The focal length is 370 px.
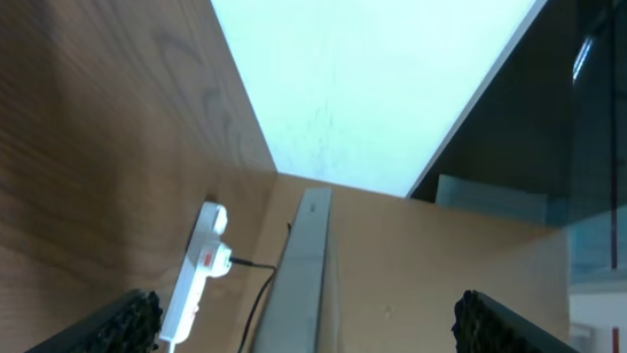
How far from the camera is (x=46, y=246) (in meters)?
0.287

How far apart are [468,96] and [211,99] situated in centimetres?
37.1

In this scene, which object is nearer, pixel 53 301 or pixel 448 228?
pixel 53 301

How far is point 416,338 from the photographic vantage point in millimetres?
891

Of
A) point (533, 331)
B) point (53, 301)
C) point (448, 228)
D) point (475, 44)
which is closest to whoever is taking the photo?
point (533, 331)

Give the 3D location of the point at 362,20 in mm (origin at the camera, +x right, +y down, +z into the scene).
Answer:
(59, -187, 448)

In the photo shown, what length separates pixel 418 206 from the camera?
1.019 m

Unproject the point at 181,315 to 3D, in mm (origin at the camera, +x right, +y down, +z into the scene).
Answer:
(-192, 203, 537)

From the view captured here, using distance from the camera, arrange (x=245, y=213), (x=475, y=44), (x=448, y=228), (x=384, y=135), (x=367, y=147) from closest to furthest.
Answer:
(x=475, y=44) < (x=384, y=135) < (x=367, y=147) < (x=245, y=213) < (x=448, y=228)

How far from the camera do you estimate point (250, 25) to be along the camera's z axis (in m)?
0.503

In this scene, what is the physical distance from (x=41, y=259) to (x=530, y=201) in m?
1.062

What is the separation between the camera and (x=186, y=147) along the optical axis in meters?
0.490

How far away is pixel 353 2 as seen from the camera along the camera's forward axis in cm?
42.4

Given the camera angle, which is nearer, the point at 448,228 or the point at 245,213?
the point at 245,213

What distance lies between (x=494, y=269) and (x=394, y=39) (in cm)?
71.0

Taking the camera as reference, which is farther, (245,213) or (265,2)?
(245,213)

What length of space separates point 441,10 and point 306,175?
71.1 centimetres

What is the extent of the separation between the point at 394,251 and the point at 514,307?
30.7cm

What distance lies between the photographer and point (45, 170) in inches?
10.67

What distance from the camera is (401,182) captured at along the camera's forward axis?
37.10 inches

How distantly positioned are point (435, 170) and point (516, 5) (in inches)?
23.75

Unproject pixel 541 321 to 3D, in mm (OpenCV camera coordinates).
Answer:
(538, 342, 873)

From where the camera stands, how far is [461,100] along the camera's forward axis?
55.3 centimetres
